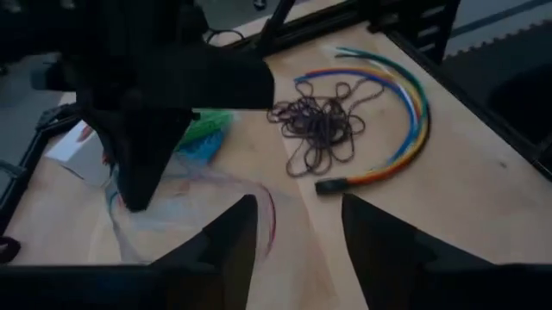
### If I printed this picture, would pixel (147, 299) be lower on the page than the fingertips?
Yes.

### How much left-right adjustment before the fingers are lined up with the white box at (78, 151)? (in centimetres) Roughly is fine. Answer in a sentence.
Measured left/right from the fingertips, the white box sits 31 centimetres left.

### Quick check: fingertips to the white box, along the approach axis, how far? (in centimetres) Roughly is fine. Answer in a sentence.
The approach depth from the fingertips to the white box is about 29 centimetres.

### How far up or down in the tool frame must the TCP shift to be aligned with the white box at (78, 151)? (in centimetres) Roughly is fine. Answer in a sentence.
For the arm to point straight at the white box at (78, 151), its up/down shift in the gripper frame is 8 centimetres down.

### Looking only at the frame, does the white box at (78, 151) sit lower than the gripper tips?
No.

